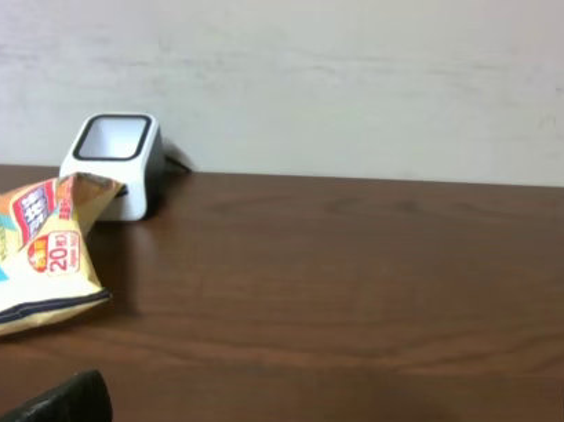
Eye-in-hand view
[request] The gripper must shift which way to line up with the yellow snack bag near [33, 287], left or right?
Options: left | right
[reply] left
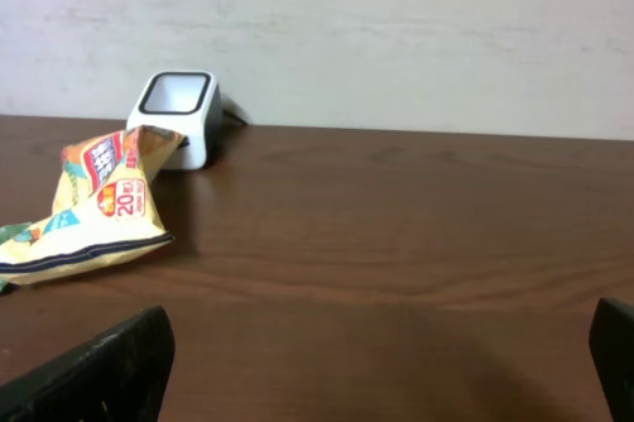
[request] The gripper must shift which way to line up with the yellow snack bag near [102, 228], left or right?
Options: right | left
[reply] left
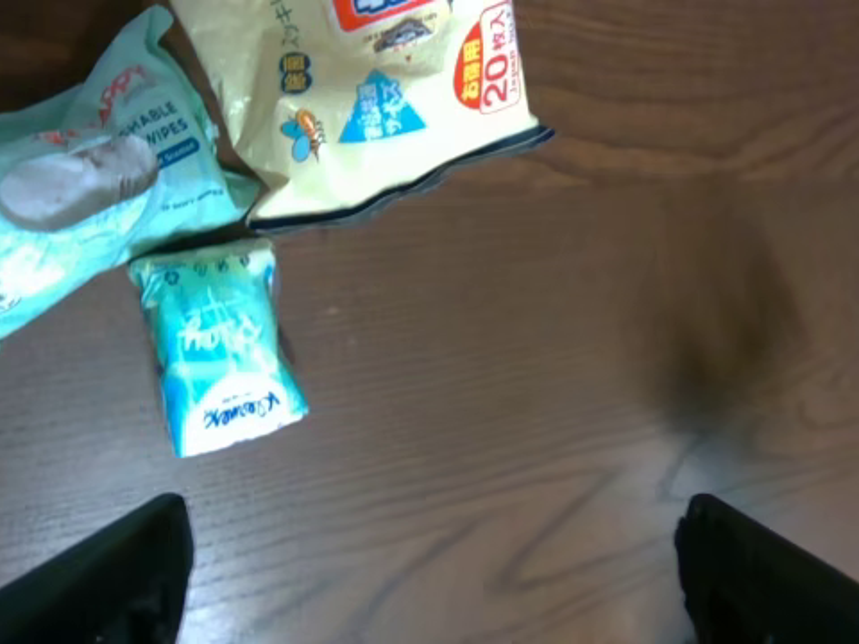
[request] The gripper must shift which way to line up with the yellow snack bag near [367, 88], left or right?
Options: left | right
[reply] left
